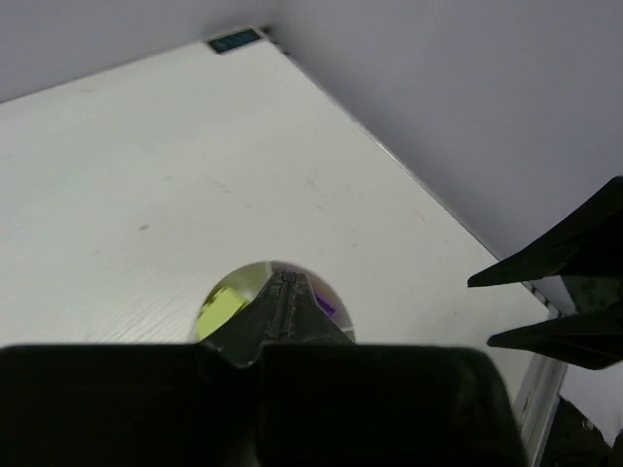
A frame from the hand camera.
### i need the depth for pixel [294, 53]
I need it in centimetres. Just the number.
69.5

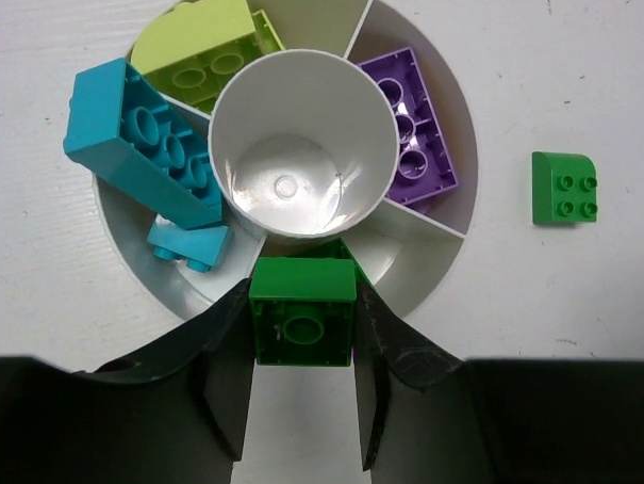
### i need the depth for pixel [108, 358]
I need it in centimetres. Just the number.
23.3

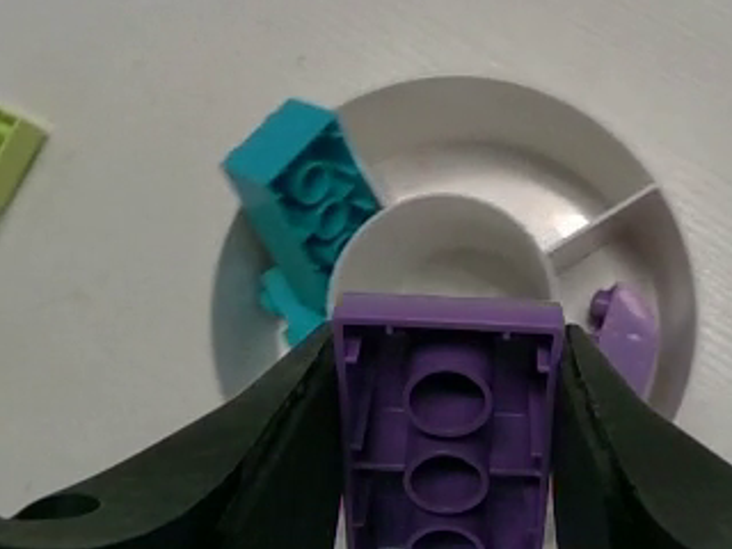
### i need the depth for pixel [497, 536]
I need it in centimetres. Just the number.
14.3

